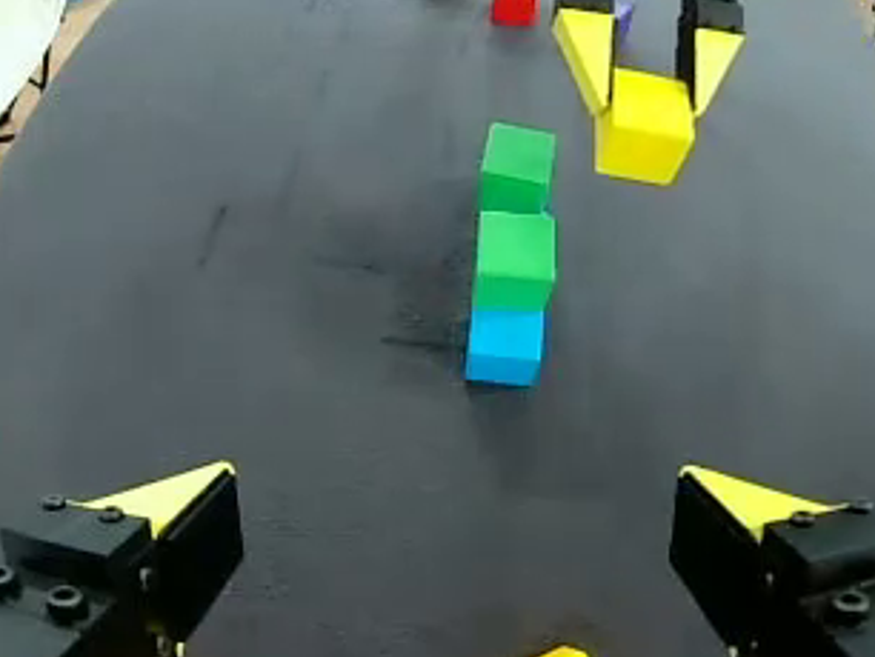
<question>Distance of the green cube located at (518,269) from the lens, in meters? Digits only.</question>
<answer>0.232</answer>
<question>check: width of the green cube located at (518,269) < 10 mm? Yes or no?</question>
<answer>No.</answer>
